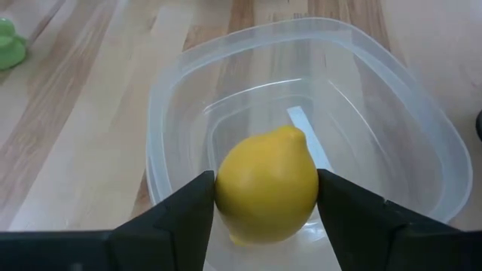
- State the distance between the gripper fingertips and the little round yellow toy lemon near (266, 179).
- That's about 20 millimeters.
